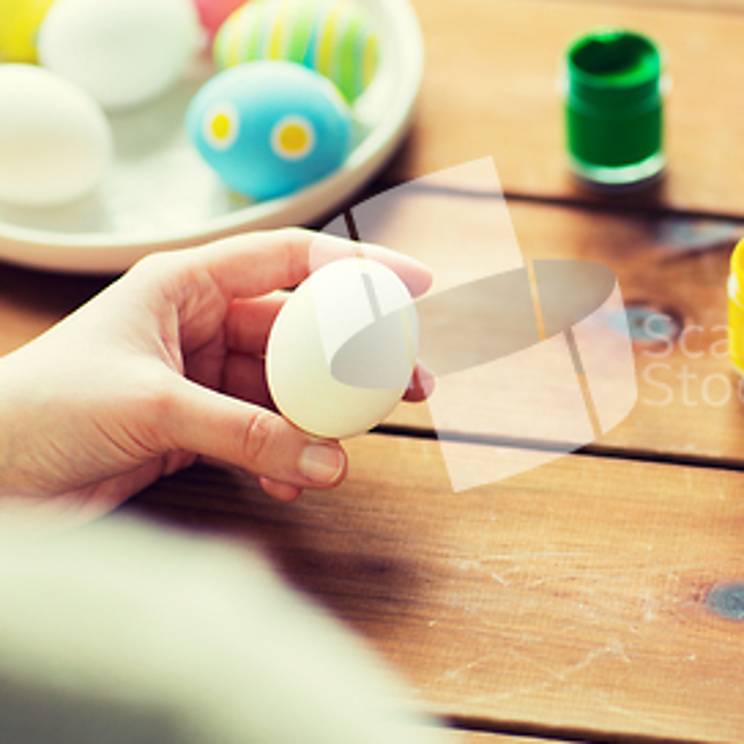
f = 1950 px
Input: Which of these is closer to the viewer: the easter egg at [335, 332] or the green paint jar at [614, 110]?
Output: the easter egg
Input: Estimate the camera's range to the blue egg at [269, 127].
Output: That's 0.635m.
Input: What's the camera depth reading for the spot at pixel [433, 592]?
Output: Maybe 0.560m.
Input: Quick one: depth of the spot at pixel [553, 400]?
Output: 0.608m or so.
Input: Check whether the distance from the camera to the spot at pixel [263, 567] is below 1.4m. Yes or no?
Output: yes
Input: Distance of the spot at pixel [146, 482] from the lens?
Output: It's 0.580m away.
